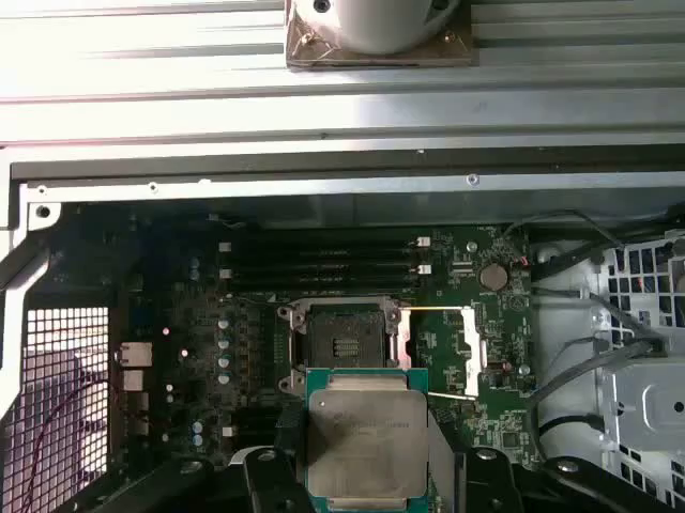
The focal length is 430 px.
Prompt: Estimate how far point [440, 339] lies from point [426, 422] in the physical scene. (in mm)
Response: 176 mm

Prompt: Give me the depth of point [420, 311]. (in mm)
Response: 325 mm

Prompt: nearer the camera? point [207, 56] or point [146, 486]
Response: point [146, 486]

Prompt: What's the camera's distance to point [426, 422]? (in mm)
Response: 153 mm

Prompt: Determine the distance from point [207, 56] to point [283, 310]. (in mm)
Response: 237 mm

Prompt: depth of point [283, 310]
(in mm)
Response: 325 mm

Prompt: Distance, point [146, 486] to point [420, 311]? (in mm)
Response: 251 mm

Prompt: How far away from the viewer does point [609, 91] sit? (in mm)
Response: 350 mm

